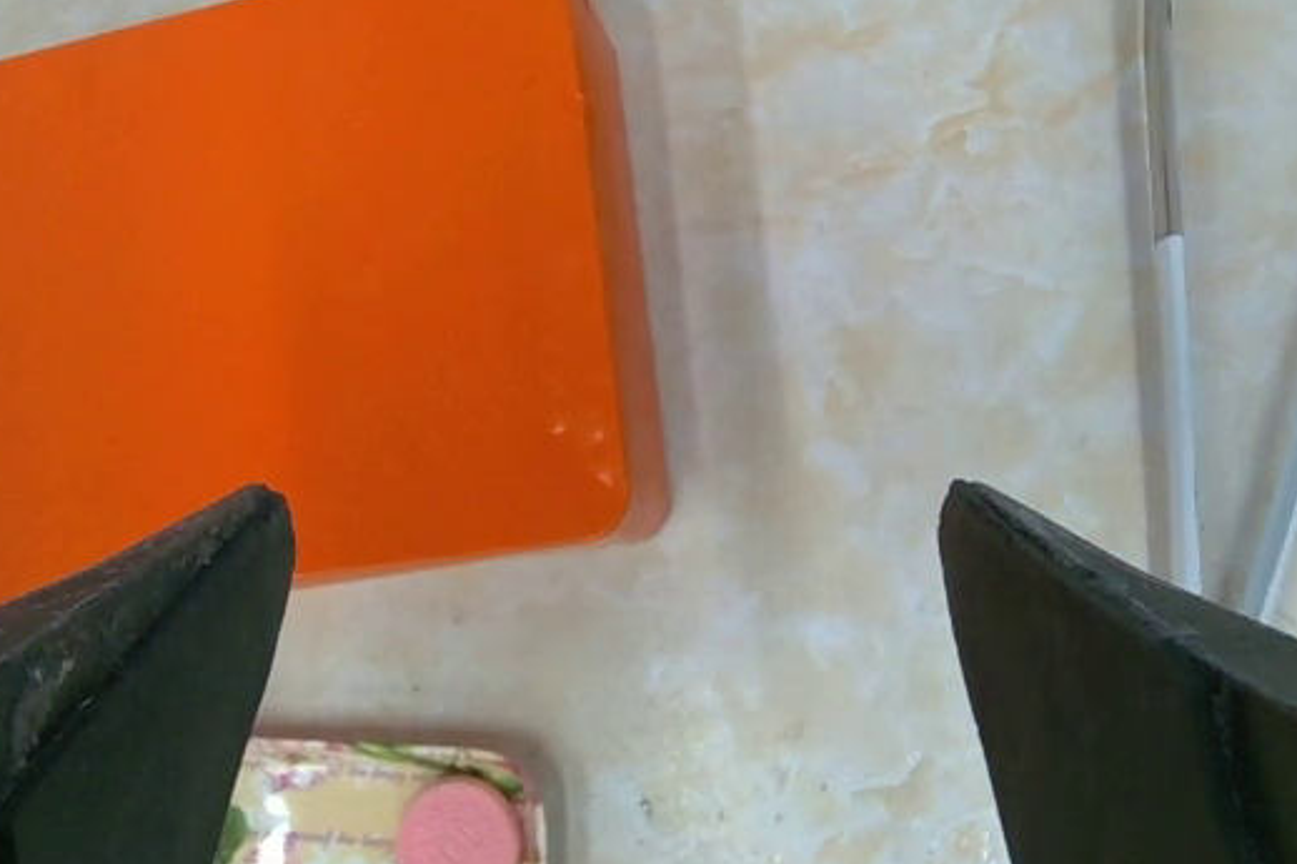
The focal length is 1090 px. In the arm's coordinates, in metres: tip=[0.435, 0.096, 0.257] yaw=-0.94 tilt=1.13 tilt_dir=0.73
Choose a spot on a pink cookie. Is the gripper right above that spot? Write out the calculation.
Pink cookie: at (461, 845)
Where the gripper would land: (767, 587)
Error right in the picture ~ -0.106 m
Error up in the picture ~ -0.086 m
Picture right, in the arm's axes = (cos(yaw), sin(yaw)) = (cos(-0.94), sin(-0.94)) = (0.590, -0.808)
Picture up, in the arm's axes = (-sin(yaw), cos(yaw)) = (0.808, 0.590)
Move = error right * picture right + error up * picture up = -0.106 * (0.590, -0.808) + (-0.086) * (0.808, 0.590) = (-0.132, 0.035) m
New position = tip + move = (0.435, 0.096) + (-0.132, 0.035) = (0.303, 0.131) m
Distance to move = sqrt((-0.132)**2 + 0.035**2) = 0.137 m
Lined up (within 0.02 m)? 0.137 >= 0.02, so no
